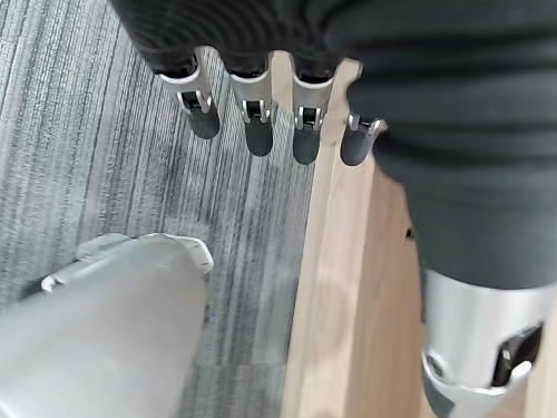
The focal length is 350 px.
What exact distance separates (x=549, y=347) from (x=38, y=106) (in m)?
0.688

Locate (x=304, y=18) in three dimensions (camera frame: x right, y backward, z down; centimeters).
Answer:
(0.5, -6.5, -3.3)

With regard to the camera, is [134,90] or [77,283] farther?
[134,90]

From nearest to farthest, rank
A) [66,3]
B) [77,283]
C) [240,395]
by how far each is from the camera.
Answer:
[77,283] → [66,3] → [240,395]

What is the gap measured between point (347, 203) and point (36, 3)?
574 millimetres

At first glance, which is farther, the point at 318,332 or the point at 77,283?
the point at 318,332

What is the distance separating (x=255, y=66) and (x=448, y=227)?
0.098 m

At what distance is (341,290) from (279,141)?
31.8 centimetres

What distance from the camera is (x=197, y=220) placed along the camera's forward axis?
0.610 meters

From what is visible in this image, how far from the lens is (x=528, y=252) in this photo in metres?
0.055

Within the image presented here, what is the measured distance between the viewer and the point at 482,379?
68mm

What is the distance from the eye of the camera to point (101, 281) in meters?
0.177

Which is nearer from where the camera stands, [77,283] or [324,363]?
[77,283]

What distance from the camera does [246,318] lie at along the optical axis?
63.9 cm

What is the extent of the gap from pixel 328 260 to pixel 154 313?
1.680 feet

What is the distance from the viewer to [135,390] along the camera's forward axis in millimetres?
141

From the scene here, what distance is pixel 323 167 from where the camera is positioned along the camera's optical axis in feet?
2.336

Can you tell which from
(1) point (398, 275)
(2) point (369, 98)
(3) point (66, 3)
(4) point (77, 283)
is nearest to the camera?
(2) point (369, 98)

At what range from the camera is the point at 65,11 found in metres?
0.546

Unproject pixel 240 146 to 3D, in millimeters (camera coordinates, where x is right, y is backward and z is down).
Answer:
(-71, -662, -113)

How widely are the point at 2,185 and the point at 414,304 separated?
0.775 meters

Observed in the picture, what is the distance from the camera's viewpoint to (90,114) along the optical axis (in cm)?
54.8

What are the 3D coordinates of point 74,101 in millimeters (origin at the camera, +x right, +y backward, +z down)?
(-299, -539, -154)
